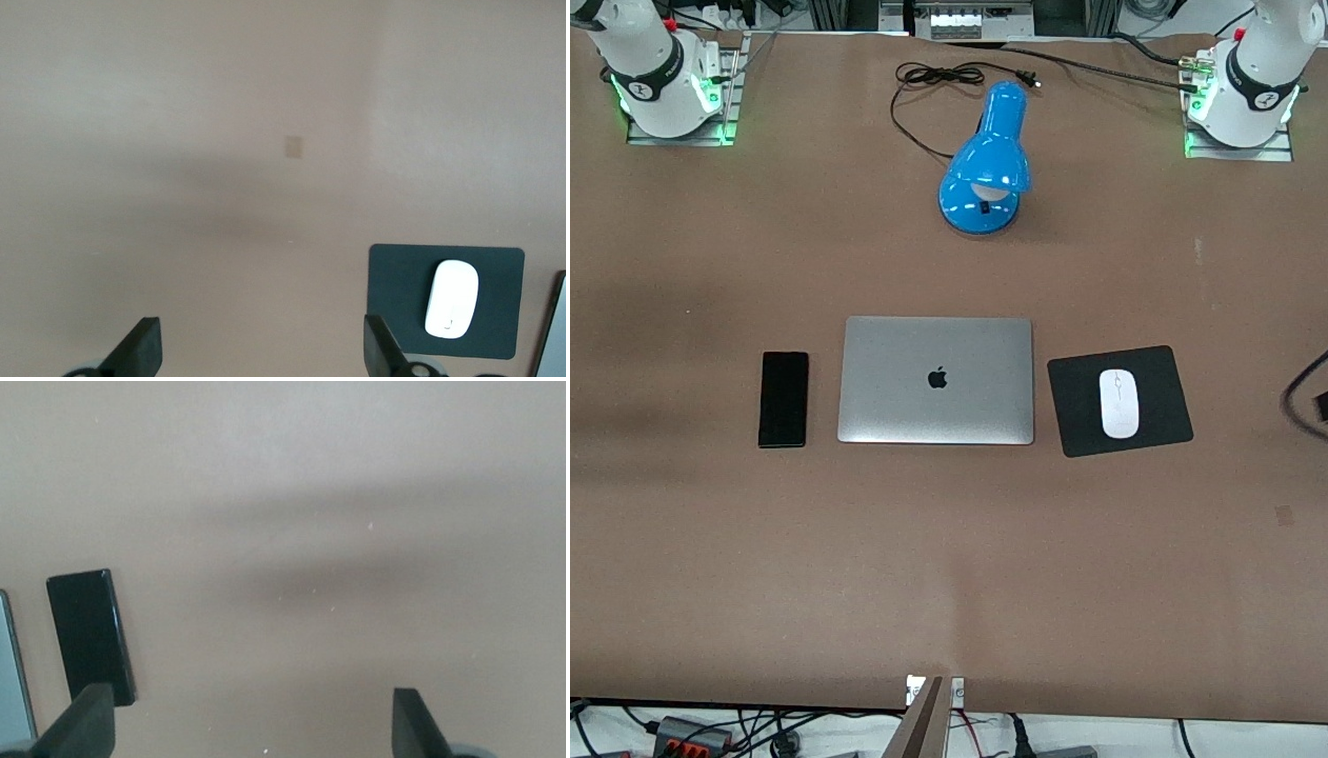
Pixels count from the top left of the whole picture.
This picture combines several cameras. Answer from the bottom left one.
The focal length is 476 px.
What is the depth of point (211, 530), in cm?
50.9
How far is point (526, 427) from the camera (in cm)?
47.4
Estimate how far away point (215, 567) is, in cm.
51.4
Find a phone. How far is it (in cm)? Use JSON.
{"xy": [92, 633], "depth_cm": 52.9}
